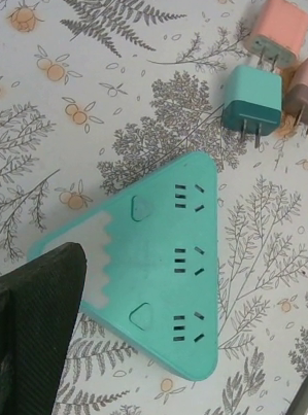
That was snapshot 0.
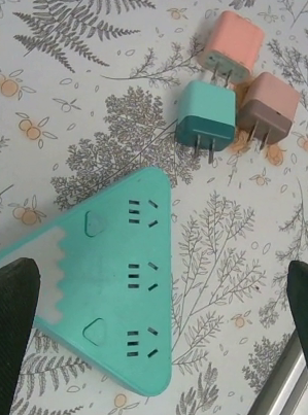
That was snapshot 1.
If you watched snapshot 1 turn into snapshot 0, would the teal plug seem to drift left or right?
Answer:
Right
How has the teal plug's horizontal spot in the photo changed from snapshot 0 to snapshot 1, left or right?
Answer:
Left
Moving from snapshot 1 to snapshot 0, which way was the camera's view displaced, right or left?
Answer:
Left
